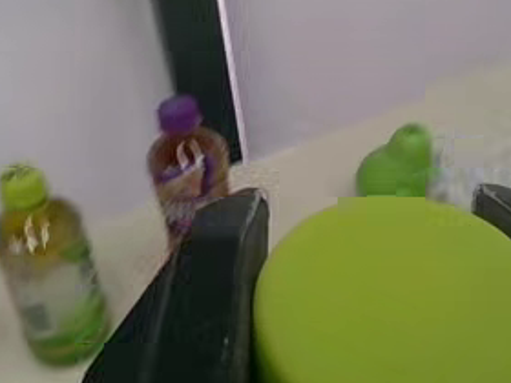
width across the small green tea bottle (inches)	2.2
